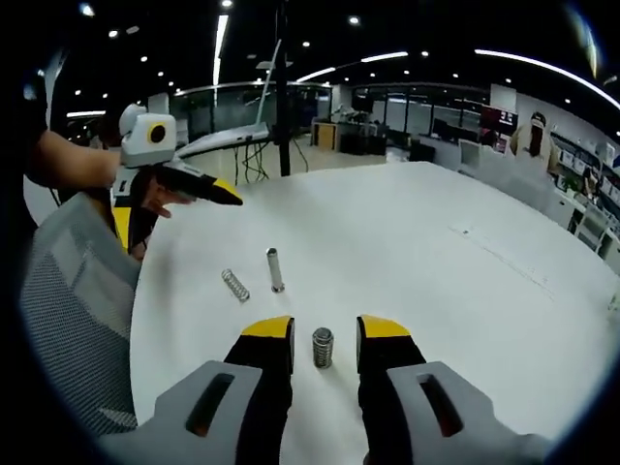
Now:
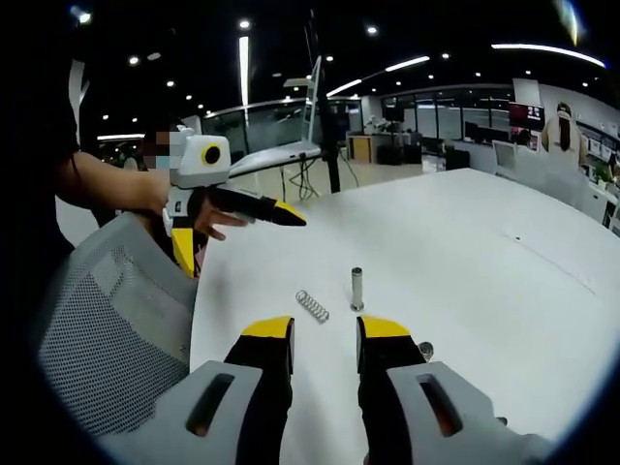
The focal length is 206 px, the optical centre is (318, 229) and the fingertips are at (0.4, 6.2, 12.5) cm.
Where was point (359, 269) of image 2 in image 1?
[274, 250]
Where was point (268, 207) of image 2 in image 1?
[207, 186]
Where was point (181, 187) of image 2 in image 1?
[128, 166]
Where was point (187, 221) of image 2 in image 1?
[128, 200]
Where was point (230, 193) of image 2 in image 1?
[174, 171]
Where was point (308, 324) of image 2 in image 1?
[231, 304]
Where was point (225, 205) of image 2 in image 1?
[169, 183]
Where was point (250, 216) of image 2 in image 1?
[192, 194]
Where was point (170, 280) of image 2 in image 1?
[114, 258]
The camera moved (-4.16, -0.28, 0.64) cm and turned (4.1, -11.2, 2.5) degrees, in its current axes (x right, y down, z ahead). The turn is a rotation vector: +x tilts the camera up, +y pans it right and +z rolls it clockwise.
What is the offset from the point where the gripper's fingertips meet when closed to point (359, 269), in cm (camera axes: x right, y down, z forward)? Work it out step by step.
Same point in image 1: (274, 250)
Lens distortion: small
With the camera's turn undone = (274, 250) rotated by (-4.1, 11.2, -2.5) degrees = (316, 265)
Parallax in x = 316 - 359 = -43 px
Pixels from centre = 316 - 318 = -2 px
Depth = (focal length * move right - pixels from centre * move ahead) / parallax = (206 * (-4.16) - (-2) * 0.64) / (-43) = (-856.96 - (-1.28)) / (-43) = -855.68 / (-43) = 19.9 cm
Right of the camera ≈ 4.1 cm
Down from the camera ≈ 4.0 cm
From the fingertips = (right, down, depth) - fingertips = (4.1, 4.0, 19.9) - (0.4, 6.2, 12.5) = (3.7, -2.2, 7.4) cm
Between the fingers? no
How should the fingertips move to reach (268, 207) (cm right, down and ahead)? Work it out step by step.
Same point in image 1: (207, 186)
Lens distortion: too large to triangulate
Estimated depth ≈ 25.0 cm
Right of the camera = (x - centre x) * depth / focal length = (268 - 318) * 25.0 / 206 = -6.1 cm
Down from the camera = (y - centre y) * depth / focal length = (207 - 229) * 25.0 / 206 = -2.7 cm
From the fingertips = (right, down, depth) - fingertips = (-6.1, -2.7, 25.0) - (0.4, 6.2, 12.5) = (-6.5, -8.9, 12.5) cm
Between the fingers? no
